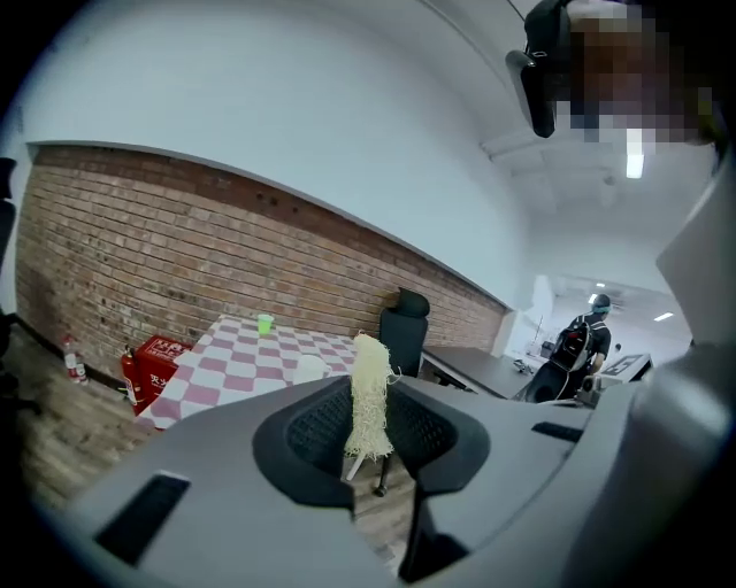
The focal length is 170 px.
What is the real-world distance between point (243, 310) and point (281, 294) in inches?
8.81

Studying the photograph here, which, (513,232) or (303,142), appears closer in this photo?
(303,142)

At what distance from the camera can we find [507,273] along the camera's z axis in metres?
1.908

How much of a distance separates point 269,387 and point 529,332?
4.429 m

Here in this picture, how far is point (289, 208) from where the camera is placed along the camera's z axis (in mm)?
835

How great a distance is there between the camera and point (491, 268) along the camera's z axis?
5.417 feet

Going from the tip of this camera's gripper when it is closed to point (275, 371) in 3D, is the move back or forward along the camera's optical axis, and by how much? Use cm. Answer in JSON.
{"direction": "forward", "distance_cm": 41.4}

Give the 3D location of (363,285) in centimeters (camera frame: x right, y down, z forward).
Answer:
(-3.0, -4.8, 112.5)

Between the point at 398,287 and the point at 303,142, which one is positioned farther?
the point at 398,287

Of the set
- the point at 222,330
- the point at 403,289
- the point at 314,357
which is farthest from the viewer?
the point at 403,289

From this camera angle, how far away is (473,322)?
6.339 ft

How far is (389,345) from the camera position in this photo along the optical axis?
3.461ft

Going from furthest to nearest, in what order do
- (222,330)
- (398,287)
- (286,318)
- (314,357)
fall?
(398,287) > (286,318) > (222,330) > (314,357)

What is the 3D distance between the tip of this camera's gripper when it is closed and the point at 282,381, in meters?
0.522

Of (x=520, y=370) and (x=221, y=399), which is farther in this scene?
(x=520, y=370)

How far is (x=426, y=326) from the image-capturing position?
1.334 m

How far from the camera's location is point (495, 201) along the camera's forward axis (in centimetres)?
152.4

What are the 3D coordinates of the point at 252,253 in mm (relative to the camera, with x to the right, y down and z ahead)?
(-596, -204, 790)

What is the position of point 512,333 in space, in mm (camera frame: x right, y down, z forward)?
(2315, 661, 2311)

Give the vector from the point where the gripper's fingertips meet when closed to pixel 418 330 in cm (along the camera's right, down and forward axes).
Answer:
(35.9, 22.5, 114.3)

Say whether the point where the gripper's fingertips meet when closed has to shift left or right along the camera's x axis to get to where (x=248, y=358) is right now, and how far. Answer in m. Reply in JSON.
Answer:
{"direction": "left", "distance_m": 0.432}

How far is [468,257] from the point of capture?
1.398m

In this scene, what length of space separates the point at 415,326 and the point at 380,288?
0.386 metres

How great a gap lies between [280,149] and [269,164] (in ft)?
0.305

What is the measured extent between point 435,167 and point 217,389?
5.376 ft

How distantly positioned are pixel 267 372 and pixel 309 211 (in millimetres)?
814

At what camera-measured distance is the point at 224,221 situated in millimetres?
695
